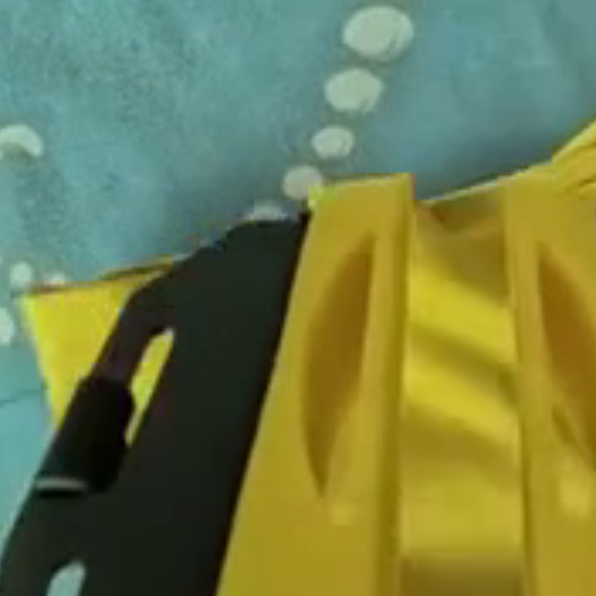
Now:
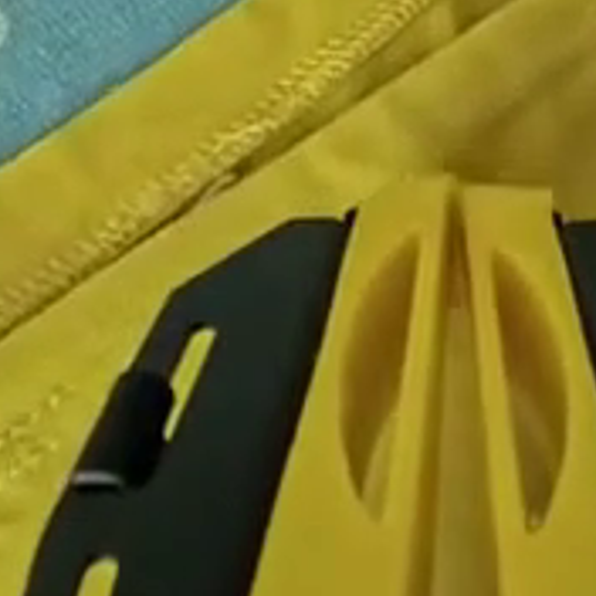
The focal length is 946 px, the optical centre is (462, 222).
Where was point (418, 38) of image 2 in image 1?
out of view
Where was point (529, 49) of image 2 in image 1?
out of view
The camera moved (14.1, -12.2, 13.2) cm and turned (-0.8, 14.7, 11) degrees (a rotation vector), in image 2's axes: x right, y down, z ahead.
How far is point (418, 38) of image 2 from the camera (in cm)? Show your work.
In image 1: out of view, so can't triangulate
Estimated depth ≈ 22.8 cm
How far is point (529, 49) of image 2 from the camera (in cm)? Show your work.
In image 1: out of view, so can't triangulate
Estimated depth ≈ 22.4 cm
